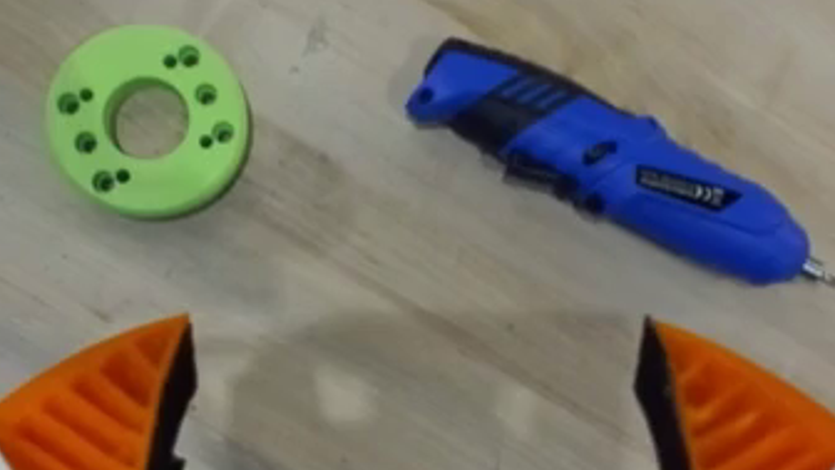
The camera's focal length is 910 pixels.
**Need the blue screwdriver's length. Tell me briefly.**
I'd put the blue screwdriver at 20.5 cm.

**Report the depth value at the blue screwdriver. Tell me briefly.**
41.2 cm.

**Does a 9 cm opening suffice to grasp the blue screwdriver across its width? Yes or no?**
Yes

